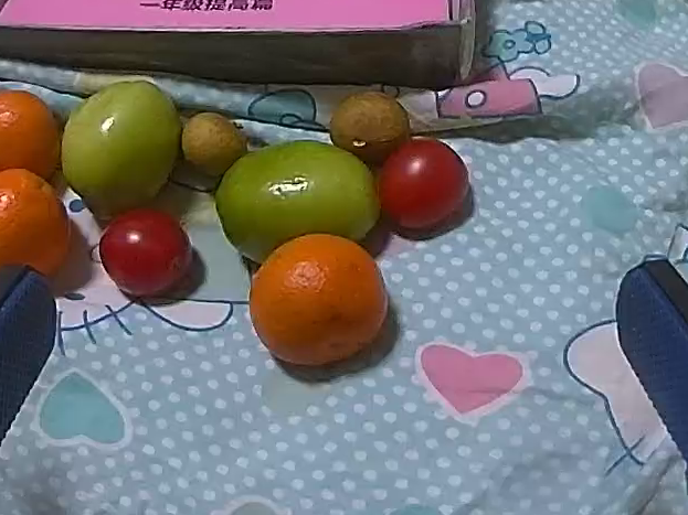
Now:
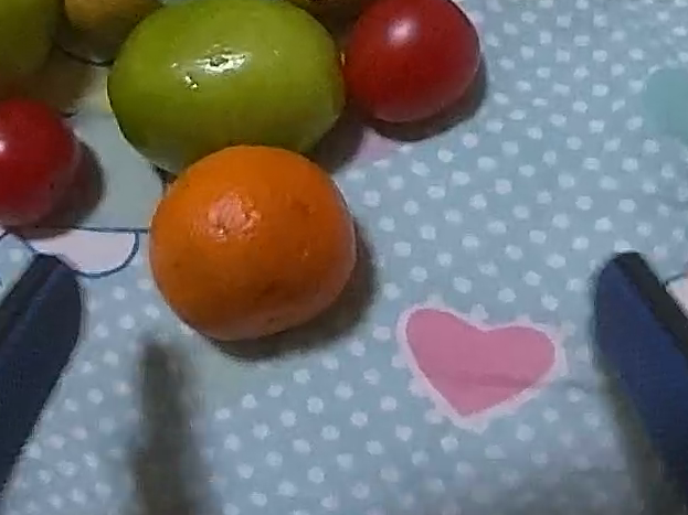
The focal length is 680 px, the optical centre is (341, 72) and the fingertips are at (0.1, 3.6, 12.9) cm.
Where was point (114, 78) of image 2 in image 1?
[218, 198]
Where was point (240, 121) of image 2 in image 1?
[310, 224]
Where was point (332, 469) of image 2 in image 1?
[372, 451]
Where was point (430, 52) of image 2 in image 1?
[435, 179]
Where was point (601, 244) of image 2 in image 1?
[554, 301]
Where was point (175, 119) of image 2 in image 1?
[264, 222]
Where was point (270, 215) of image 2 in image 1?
[335, 270]
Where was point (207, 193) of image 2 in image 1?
[292, 259]
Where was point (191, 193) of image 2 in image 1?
[281, 260]
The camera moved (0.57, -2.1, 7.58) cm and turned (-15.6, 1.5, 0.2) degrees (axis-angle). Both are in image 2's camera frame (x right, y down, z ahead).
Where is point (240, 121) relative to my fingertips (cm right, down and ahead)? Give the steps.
Same point in image 1: (310, 224)
Lens distortion: small
With the camera's turn undone = (310, 224) rotated by (15.6, -1.5, -0.2) degrees = (293, 37)
Shift in y = 37 - 121 = -84 px
Pixels from centre = 37 - 72 = -35 px
Depth = (focal length * move down - pixels from centre * move ahead) / shift = (680 * (-2.1) - (-35) * 7.58) / (-84) = (-1428 - (-265.3)) / (-84) = -1162.7 / (-84) = 13.8 cm
Right of the camera = (x - centre x) * depth / focal length = (240 - 341) * 13.8 / 680 = -2.0 cm
Down from the camera = (y - centre y) * depth / focal length = (121 - 72) * 13.8 / 680 = 1.0 cm
From the fingertips = (right, down, depth) - fingertips = (-2.0, 1.0, 13.8) - (0.1, 3.6, 12.9) = (-2.1, -2.6, 0.9) cm
Between the fingers? no
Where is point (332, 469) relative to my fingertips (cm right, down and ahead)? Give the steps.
Same point in image 1: (372, 451)
Lens distortion: significant, but it mostly cancels in the depth
With the camera's turn undone = (372, 451) rotated by (15.6, -1.5, -0.2) degrees = (353, 235)
Shift in y = 235 - 469 = -234 px
Pixels from centre = 235 - 72 = 163 px
Depth = (focal length * move down - pixels from centre * move ahead) / shift = (680 * (-2.1) - 163 * 7.58) / (-234) = (-1428 - 1235.54) / (-234) = -2663.54 / (-234) = 11.4 cm
Right of the camera ≈ -0.2 cm
Down from the camera ≈ 7.6 cm
From the fingertips = (right, down, depth) - fingertips = (-0.2, 7.6, 11.4) - (0.1, 3.6, 12.9) = (-0.3, 4.0, -1.5) cm
Between the fingers? no
